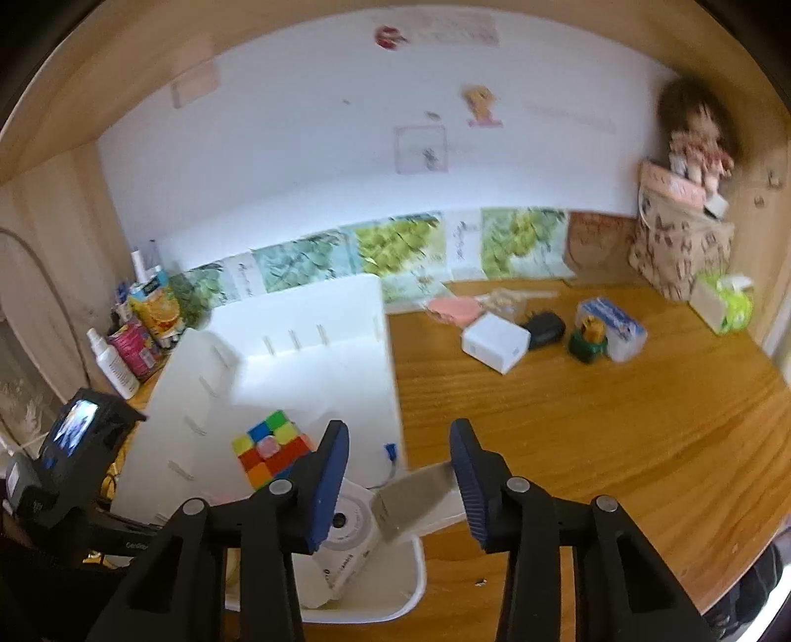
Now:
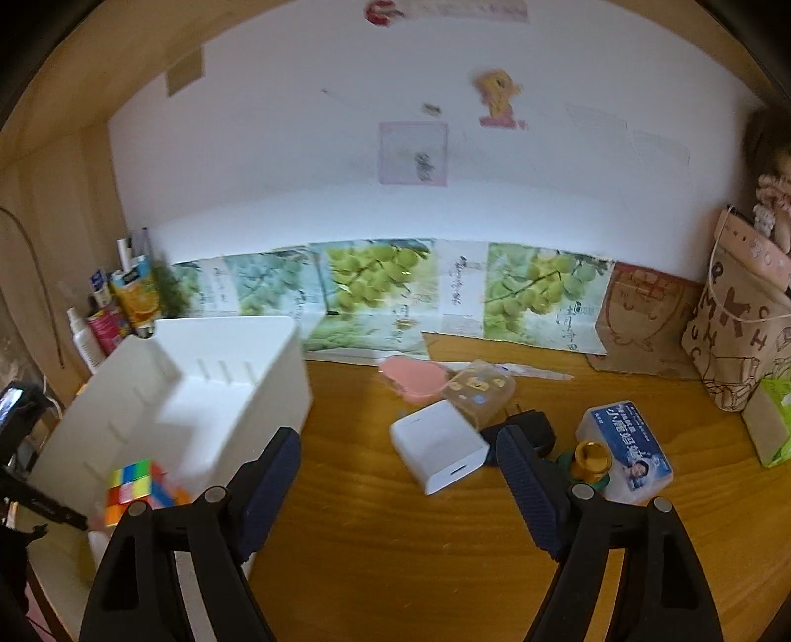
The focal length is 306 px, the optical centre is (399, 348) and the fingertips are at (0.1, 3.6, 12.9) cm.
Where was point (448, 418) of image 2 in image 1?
[498, 321]
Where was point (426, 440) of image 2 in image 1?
[491, 336]
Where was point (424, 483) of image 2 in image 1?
[500, 364]
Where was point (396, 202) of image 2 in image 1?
[410, 186]
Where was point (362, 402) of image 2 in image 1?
[421, 333]
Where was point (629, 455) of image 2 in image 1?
[615, 323]
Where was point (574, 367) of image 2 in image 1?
[557, 288]
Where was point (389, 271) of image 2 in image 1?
[408, 240]
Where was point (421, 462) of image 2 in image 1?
[496, 349]
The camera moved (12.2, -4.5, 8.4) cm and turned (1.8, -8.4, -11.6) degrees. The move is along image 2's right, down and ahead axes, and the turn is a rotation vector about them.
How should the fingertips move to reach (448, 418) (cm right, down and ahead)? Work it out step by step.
Same point in image 1: (498, 321)
Lens distortion: small
Corrected for the turn = (498, 321) rotated by (-1.8, 8.4, 11.6) degrees = (553, 356)
Disparity in x = 553 - 448 = 105 px
Pixels from centre = 553 - 399 = 154 px
Depth = (focal length × move right - pixels from centre × move ahead) / disparity = (306 × 12.2 - 154 × 8.4) / 105 = (3733.2 - 1293.6) / 105 = 2439.6 / 105 = 23.2 cm
Right of the camera ≈ 3.8 cm
Down from the camera ≈ 5.5 cm
From the fingertips = (right, down, depth) - fingertips = (3.8, 5.5, 23.2) - (0.1, 3.6, 12.9) = (3.7, 1.9, 10.3) cm
Would the fingertips close on that exact spot? no
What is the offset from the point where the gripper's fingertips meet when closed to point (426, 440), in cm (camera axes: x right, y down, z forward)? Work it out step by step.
Same point in image 1: (491, 336)
Lens distortion: small
Corrected for the turn = (491, 336) rotated by (-1.8, 8.4, 11.6) degrees = (542, 370)
Disparity in x = 542 - 426 = 116 px
Pixels from centre = 542 - 399 = 143 px
Depth = (focal length × move right - pixels from centre × move ahead) / disparity = (306 × 12.2 - 143 × 8.4) / 116 = (3733.2 - 1201.2) / 116 = 2532 / 116 = 21.8 cm
Right of the camera ≈ 2.0 cm
Down from the camera ≈ 6.8 cm
From the fingertips = (right, down, depth) - fingertips = (2.0, 6.8, 21.8) - (0.1, 3.6, 12.9) = (1.9, 3.2, 8.9) cm
Would the fingertips close on that exact spot? no
